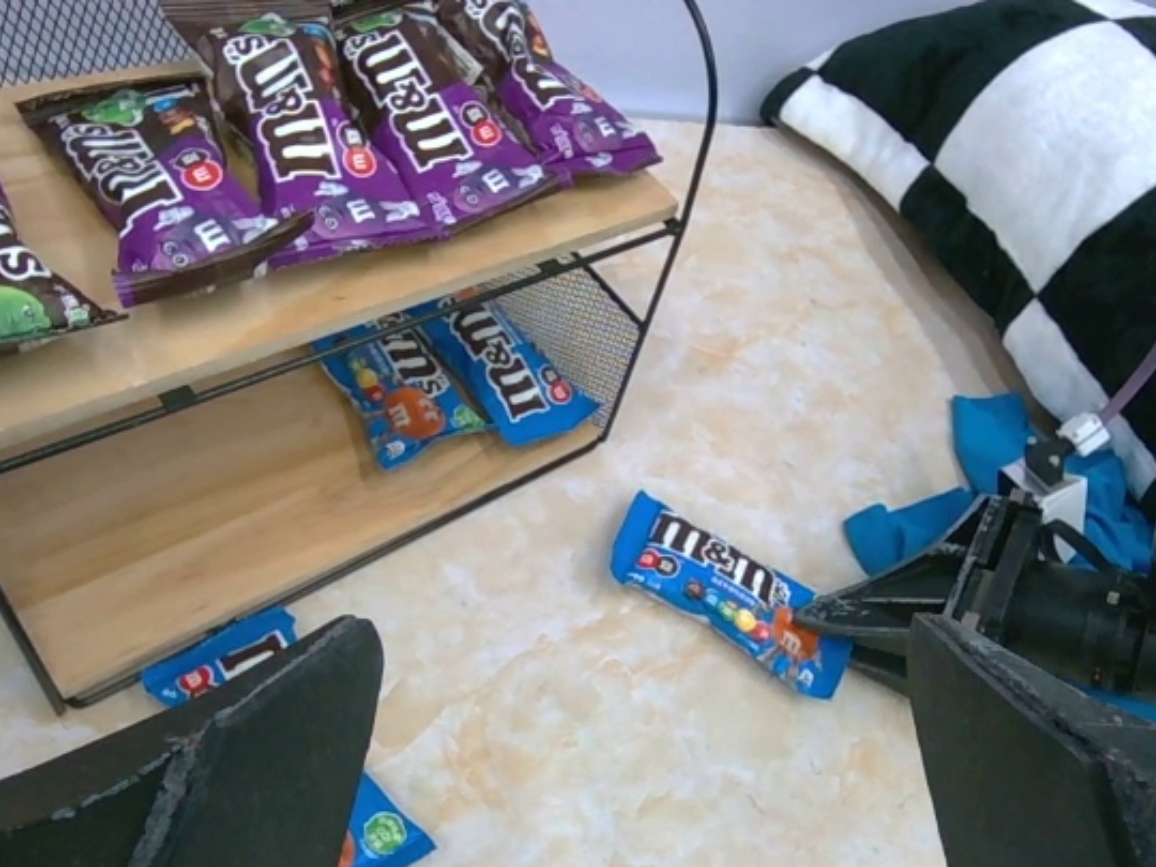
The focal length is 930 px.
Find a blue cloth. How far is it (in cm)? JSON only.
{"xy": [889, 534], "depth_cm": 54.1}
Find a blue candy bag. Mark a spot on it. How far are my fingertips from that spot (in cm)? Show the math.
Where the fingertips would meet: at (642, 634), depth ~ 14.9 cm
Blue candy bag: at (675, 557), depth ~ 47.7 cm
Ahead = object depth - fingertip depth = 47.7 - 14.9 = 32.8 cm
Right of the fingertips ~ 1.7 cm
Down from the fingertips ~ 0.3 cm
Distance = sqrt(ahead**2 + right**2 + down**2) = sqrt(32.8**2 + 1.7**2 + 0.3**2) = 32.8 cm
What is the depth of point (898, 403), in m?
0.625
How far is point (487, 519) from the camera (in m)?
0.485
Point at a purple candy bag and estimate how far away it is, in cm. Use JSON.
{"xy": [472, 172], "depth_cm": 34.9}
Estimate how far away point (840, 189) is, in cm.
75.3
